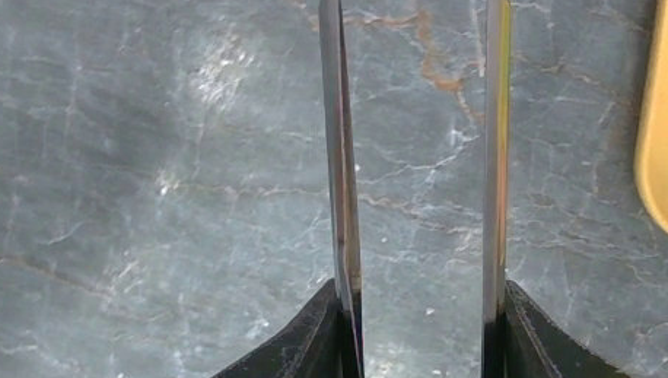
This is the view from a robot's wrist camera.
### Which of point (404, 72) and point (314, 365) is the camera farther from?
Options: point (404, 72) | point (314, 365)
point (404, 72)

### Compute the depth of point (315, 226) in camera coordinates.
Options: 0.026 metres | 0.115 metres | 0.055 metres | 0.241 metres
0.241 metres

### Point (413, 298) from point (404, 72), distance?
Options: 0.019 metres | 0.086 metres | 0.040 metres | 0.009 metres
0.086 metres

### point (657, 126) further than 0.4 metres from cam
Options: Yes | No
No

### How much distance separates the camera from point (597, 85)?
Options: 0.110 metres | 0.225 metres | 0.054 metres
0.225 metres

### how about point (413, 298), is it farther than 0.2 metres from the camera
Options: No | Yes
Yes

### How far away does point (254, 238) sit from the point where this was shot?
Options: 0.244 metres | 0.440 metres
0.244 metres

